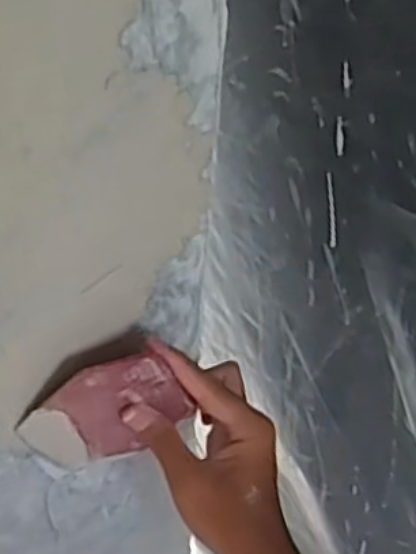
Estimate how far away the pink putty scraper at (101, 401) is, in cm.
48.4
